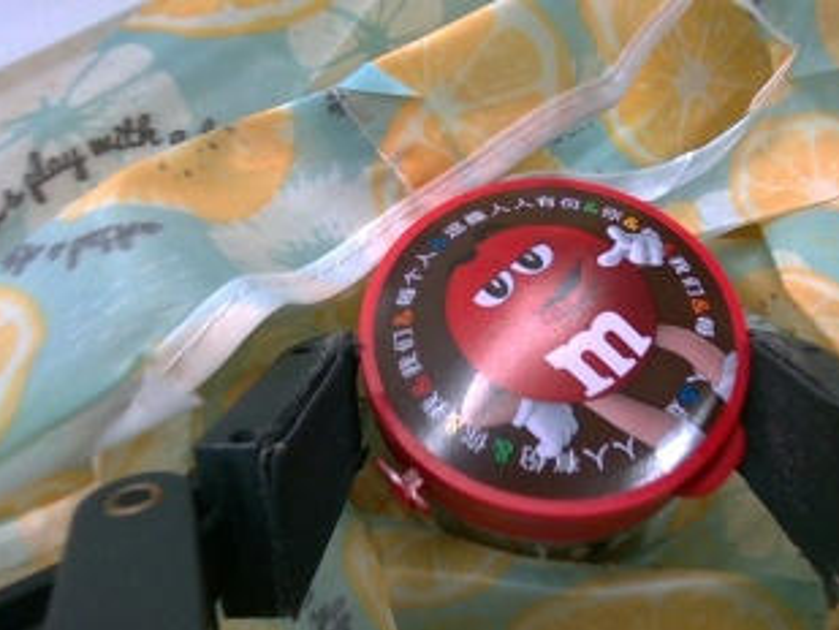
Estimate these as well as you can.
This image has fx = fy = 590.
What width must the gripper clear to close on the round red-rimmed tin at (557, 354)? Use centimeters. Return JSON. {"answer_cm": 5.3}
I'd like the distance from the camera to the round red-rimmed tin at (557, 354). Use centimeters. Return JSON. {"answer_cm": 8.1}
